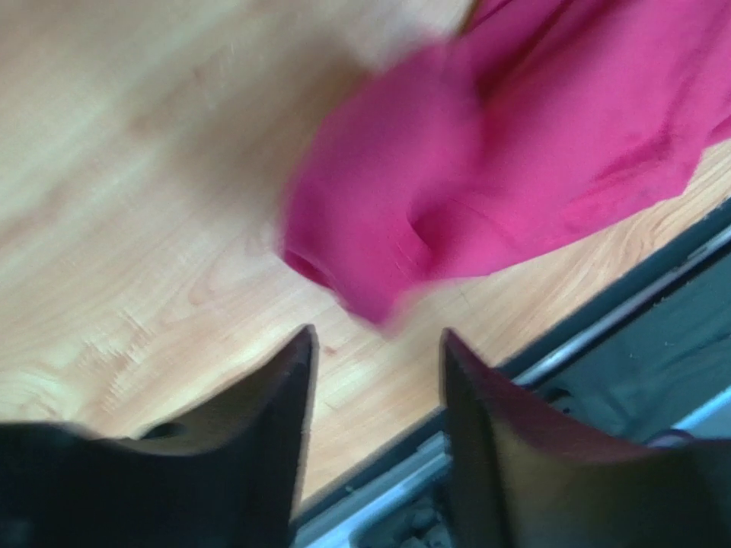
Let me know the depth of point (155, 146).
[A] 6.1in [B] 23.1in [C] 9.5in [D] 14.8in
C
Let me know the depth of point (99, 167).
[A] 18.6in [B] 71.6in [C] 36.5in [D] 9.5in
D
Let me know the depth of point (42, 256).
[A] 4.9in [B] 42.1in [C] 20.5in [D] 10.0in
D
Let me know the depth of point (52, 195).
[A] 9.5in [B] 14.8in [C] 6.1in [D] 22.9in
A
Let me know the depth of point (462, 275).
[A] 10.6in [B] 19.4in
A
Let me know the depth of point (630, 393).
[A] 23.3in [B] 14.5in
B
